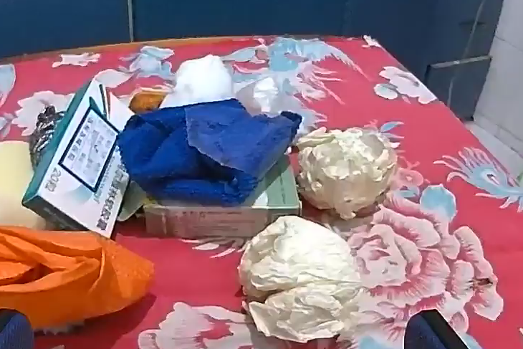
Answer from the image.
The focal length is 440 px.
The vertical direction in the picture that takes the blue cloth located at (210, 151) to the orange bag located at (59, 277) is down.
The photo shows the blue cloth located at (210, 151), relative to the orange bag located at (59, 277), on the right.
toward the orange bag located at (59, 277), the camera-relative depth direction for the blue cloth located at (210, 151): closer
